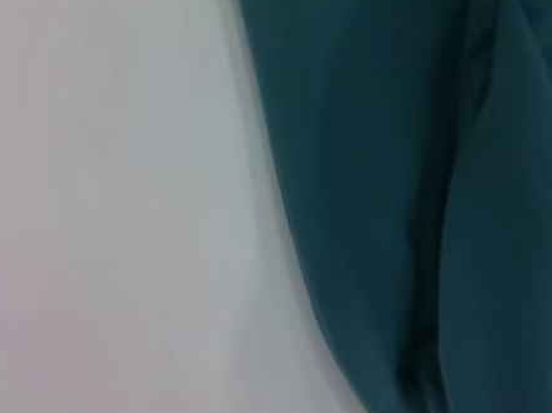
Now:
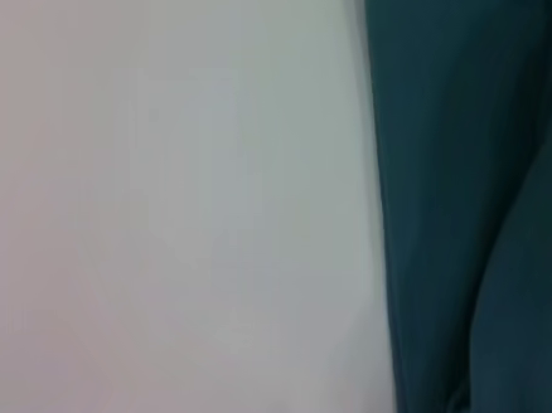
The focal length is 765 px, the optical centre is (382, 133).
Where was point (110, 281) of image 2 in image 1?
out of view
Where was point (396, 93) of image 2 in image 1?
[280, 78]
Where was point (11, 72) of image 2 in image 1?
out of view
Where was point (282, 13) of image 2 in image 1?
[131, 0]
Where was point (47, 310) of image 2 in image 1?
out of view
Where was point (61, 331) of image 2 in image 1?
out of view
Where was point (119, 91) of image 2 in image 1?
out of view
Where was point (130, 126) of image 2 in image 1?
out of view
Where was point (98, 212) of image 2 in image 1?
out of view
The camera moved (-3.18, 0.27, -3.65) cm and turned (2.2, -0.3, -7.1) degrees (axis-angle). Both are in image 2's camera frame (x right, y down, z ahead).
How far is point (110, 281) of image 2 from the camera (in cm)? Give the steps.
Match in image 1: out of view, so can't triangulate
Depth by eye ≈ 20.3 cm
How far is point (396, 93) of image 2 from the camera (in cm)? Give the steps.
Match in image 1: (280, 78)
Lens distortion: small
Corrected for the turn = (280, 78) rotated by (-2.2, 0.3, 7.1) degrees = (290, 96)
Shift in x = 290 - 396 = -106 px
Pixels from centre = 290 - 382 = -92 px
Depth = (focal length × move right - pixels from centre × move ahead) / shift = (765 × (-3.18) - (-92) × (-3.65)) / (-106) = (-2432.7 - 335.8) / (-106) = -2768.5 / (-106) = 26.1 cm
